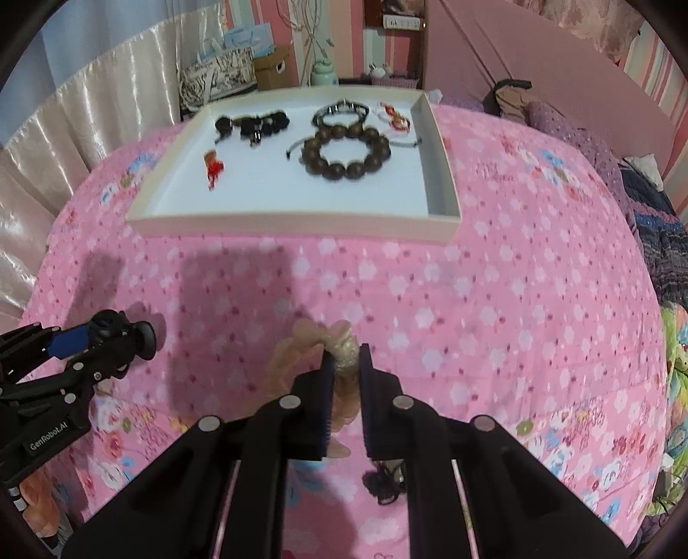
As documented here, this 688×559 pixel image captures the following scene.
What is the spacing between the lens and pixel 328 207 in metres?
0.235

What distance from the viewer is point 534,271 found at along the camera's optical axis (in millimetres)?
194

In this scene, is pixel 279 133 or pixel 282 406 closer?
pixel 282 406

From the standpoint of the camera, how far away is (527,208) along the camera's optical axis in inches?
8.66

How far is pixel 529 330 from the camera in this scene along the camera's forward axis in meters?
0.174

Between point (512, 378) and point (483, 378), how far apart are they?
27 mm

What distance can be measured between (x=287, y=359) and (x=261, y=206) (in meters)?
0.162

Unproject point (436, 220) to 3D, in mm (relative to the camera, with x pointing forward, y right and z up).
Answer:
(186, 68, 46)

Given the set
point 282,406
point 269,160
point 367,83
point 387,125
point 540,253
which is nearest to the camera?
point 282,406

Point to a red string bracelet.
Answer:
(394, 114)

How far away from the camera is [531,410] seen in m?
0.146

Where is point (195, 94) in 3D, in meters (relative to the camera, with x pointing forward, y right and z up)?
(0.572, -0.467, 0.585)

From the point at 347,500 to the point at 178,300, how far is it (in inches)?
8.21

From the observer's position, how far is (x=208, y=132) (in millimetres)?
316

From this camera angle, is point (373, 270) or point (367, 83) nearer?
point (373, 270)

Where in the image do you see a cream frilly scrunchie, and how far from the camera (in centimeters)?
(340, 348), 10.8 centimeters

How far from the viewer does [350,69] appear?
2.861ft

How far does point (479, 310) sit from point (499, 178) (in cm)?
15.9

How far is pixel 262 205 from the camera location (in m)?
0.241
